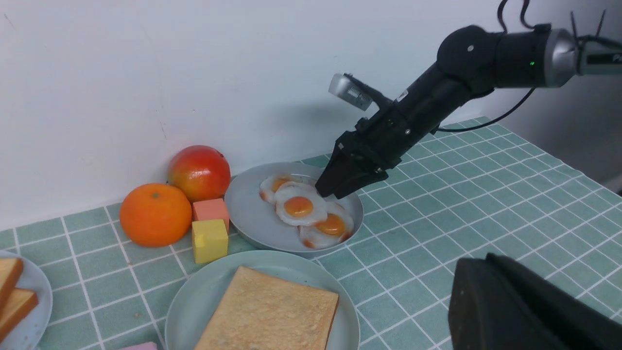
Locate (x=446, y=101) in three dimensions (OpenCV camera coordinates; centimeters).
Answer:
(14.5, -8.6, 48.1)

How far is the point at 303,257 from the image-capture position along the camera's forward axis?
528mm

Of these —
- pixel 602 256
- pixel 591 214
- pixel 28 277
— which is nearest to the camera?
pixel 28 277

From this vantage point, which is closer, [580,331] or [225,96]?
[580,331]

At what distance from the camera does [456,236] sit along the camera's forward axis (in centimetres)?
61.2

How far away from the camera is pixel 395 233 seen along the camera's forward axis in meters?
0.599

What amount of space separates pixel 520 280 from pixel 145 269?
0.457 meters

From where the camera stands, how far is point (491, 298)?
95 millimetres

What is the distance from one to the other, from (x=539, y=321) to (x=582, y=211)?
0.735 meters

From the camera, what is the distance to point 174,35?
1.596ft

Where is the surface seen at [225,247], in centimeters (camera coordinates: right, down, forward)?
(-10.1, 7.6, 49.9)

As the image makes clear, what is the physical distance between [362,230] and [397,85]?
0.287 metres

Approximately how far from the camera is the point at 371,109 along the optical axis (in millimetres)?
741

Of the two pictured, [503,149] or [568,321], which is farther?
[503,149]

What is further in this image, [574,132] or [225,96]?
[574,132]

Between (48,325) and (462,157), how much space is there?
677 millimetres

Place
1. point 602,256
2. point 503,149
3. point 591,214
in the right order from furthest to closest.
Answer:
point 503,149, point 591,214, point 602,256

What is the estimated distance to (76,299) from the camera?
442 mm

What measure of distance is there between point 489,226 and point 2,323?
0.593m

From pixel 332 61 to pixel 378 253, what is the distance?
28.2 cm

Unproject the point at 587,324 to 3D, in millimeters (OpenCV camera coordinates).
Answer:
(50, 27, 81)

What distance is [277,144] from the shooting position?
0.668 m

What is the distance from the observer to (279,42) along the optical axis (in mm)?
567
